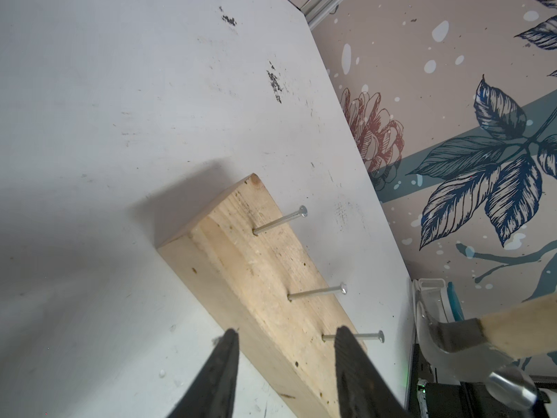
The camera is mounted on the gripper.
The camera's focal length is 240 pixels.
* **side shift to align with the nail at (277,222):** left: 0.006 m
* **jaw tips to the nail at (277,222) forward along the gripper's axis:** 0.069 m
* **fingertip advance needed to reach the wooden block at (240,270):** 0.051 m
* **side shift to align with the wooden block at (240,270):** left: 0.029 m
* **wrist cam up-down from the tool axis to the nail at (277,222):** up: 0.009 m
